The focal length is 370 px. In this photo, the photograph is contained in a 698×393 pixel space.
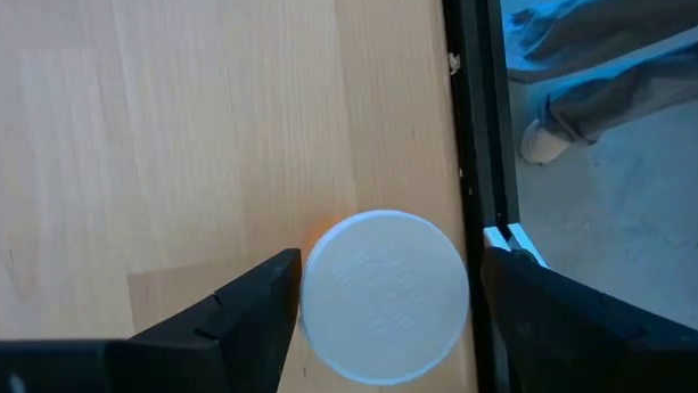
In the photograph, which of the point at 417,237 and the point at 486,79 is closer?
the point at 417,237

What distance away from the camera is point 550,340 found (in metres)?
0.07

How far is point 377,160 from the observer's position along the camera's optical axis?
0.529 feet

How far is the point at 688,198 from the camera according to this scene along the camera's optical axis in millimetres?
1193

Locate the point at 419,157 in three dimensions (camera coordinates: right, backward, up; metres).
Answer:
(0.032, -0.165, 0.017)

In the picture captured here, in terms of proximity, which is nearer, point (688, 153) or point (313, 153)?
point (313, 153)

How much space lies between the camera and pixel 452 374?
17.1 centimetres

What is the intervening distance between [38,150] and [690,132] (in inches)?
64.29

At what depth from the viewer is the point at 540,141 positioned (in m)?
1.02

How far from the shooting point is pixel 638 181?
1.15 meters

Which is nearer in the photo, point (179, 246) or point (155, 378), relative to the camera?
point (155, 378)

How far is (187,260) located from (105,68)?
0.08m

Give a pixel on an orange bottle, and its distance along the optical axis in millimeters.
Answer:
(384, 296), 91 millimeters

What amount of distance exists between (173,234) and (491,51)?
15.8cm

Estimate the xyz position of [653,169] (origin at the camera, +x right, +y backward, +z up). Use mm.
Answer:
(977, -1161, 88)

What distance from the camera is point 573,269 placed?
3.664 feet

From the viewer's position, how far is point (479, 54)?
0.546 ft
